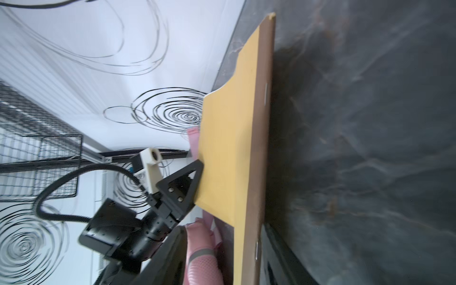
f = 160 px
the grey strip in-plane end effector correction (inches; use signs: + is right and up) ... (-1, -7)
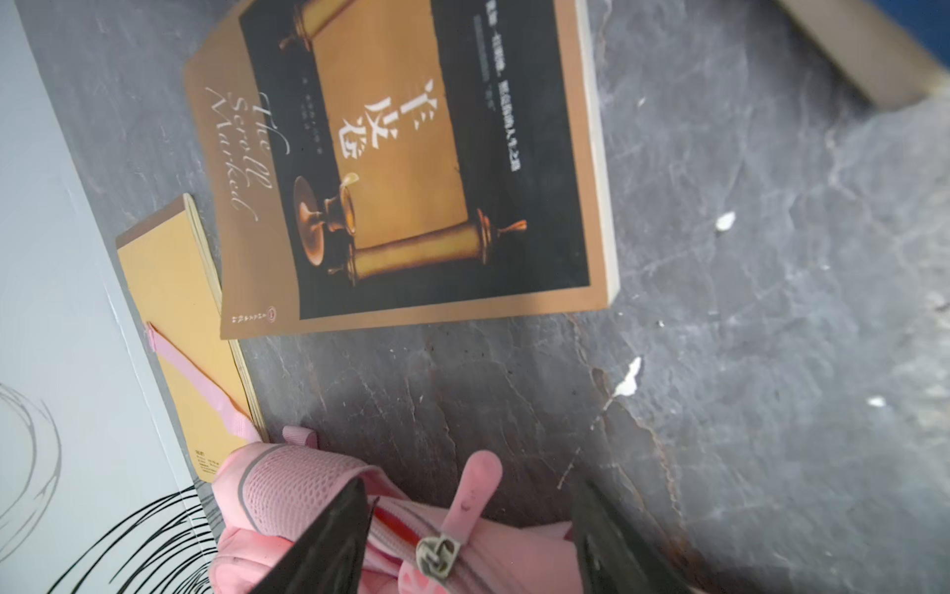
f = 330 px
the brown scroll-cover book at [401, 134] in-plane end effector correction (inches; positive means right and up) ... (-1, 3)
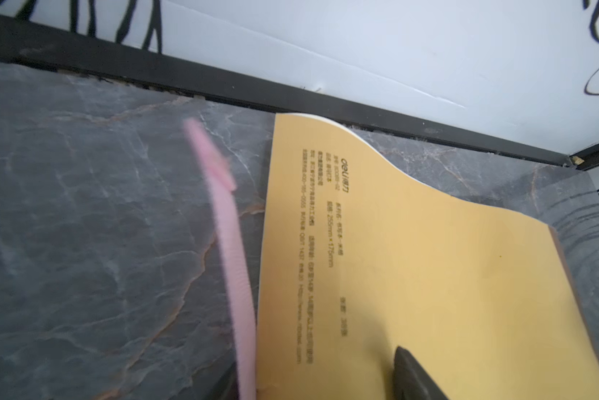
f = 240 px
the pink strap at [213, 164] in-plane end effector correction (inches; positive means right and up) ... (-2, 2)
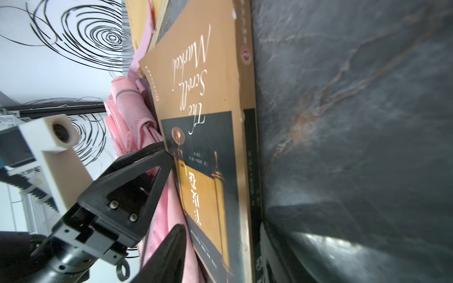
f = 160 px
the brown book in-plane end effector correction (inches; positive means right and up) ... (-1, 3)
